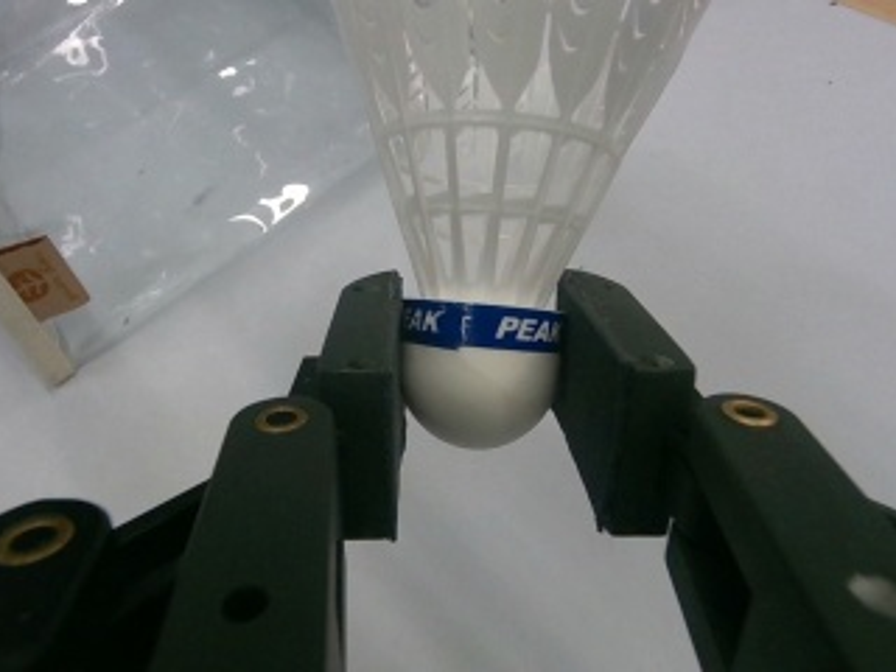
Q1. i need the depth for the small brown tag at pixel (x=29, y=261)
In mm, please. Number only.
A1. 188

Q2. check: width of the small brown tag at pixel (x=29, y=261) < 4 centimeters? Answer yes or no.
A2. Yes

